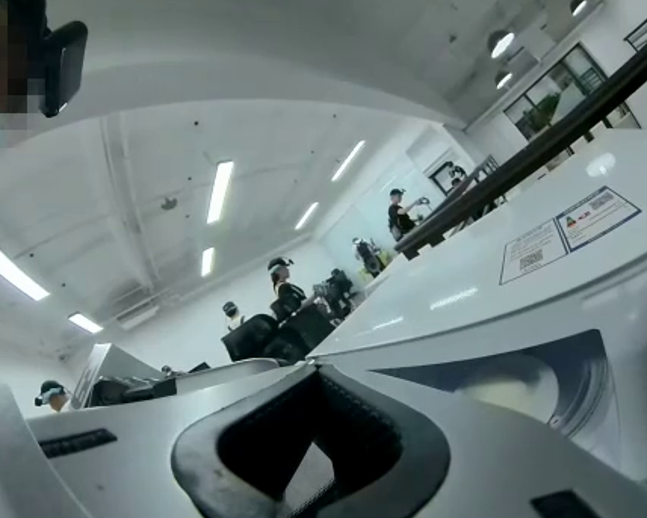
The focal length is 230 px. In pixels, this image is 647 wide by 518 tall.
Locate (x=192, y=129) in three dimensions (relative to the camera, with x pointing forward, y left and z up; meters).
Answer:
(2.406, 1.645, 1.625)

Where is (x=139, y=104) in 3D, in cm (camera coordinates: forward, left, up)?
(74.0, 82.7, 68.7)

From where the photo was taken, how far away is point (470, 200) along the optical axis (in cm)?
68.1

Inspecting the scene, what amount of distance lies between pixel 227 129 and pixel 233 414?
346.8cm

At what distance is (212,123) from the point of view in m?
2.519

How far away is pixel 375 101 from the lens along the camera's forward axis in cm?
196.0

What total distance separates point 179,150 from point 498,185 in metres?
3.298

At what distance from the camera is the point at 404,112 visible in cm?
243.0

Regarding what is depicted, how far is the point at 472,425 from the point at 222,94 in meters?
1.454

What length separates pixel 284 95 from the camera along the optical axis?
1290mm

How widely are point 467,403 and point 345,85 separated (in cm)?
206.2

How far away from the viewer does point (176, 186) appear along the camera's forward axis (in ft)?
9.504

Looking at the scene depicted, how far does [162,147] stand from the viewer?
230.6 centimetres

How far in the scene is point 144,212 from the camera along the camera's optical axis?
9.224ft

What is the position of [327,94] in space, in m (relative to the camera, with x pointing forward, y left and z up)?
(1.515, -0.027, 1.259)

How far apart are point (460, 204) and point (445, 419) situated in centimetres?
83.2

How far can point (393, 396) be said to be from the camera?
0.076 meters

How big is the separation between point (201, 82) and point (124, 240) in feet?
10.647
